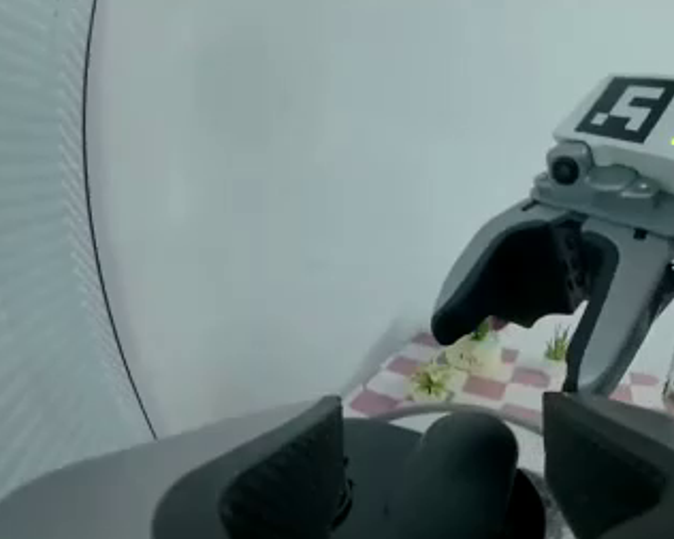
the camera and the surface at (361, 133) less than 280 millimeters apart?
no
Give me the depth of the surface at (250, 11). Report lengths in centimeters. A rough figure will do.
Estimated at 57 centimeters.
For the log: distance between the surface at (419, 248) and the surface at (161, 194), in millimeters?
They're about 575 millimeters apart.
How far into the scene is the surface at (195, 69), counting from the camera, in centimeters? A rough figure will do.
I'd say 60 centimeters.
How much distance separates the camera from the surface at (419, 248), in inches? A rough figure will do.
Somewhere near 31 inches.
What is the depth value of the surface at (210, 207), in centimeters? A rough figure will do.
Somewhere near 70 centimeters.
